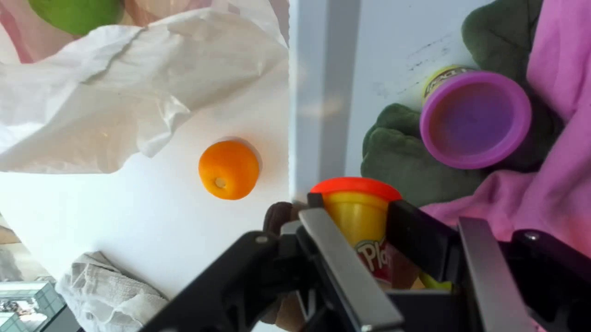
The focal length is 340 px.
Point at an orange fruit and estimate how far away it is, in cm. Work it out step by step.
Position in the image: (229, 170)
Endpoints: (224, 199), (233, 137)
Size in pixels = sqrt((233 - 224)^2 + (199 - 137)^2) = 63 px
Actual size: about 7.9 cm
Distance = focal length * actual size / size in pixels = 340 * 7.9 / 63 = 42.6 cm
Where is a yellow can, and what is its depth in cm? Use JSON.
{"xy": [361, 227], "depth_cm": 14.7}
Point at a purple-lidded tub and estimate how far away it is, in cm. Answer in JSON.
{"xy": [475, 120], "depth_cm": 17.7}
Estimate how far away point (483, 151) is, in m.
0.18
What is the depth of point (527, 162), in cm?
19.3
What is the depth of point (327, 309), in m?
0.09
